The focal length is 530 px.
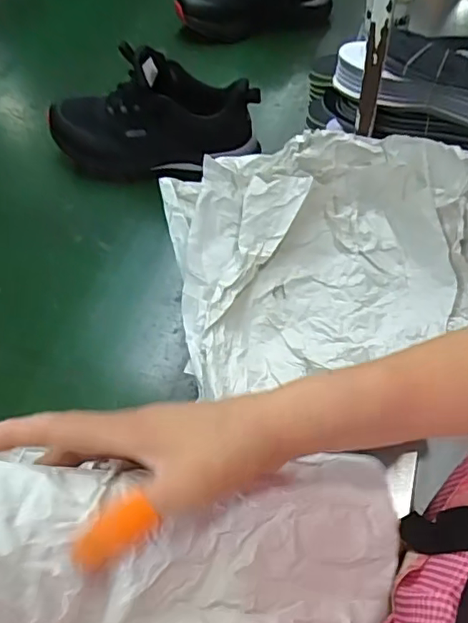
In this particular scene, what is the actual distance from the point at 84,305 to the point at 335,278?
1.142 feet

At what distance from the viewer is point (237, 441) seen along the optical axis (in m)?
0.25

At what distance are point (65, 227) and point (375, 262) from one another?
48.6 centimetres

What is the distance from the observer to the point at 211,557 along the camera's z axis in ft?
0.88

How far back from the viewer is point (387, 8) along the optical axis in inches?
22.86

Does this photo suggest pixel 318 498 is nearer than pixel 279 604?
No

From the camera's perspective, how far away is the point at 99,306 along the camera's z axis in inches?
30.15

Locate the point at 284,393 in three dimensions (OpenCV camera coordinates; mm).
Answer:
(28, 46, 278)

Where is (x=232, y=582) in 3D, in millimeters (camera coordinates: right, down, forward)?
(0, 146, 264)

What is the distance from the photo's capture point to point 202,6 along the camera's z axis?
1145mm

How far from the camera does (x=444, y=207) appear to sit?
59.9 centimetres

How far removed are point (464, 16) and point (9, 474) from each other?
54.24 inches

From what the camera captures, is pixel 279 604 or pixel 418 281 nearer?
pixel 279 604

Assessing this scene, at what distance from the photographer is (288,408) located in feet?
0.88

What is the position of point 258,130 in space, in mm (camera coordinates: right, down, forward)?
(59, -328, 1109)

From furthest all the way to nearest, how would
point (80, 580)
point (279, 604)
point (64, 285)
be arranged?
point (64, 285)
point (279, 604)
point (80, 580)

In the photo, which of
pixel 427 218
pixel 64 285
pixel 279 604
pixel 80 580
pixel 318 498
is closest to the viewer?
pixel 80 580

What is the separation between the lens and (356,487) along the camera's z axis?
0.33m

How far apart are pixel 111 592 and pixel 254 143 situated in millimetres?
751

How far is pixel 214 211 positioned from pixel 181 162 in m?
0.25

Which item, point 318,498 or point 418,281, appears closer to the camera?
point 318,498

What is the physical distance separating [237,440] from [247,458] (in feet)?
0.03

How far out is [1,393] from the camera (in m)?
0.68
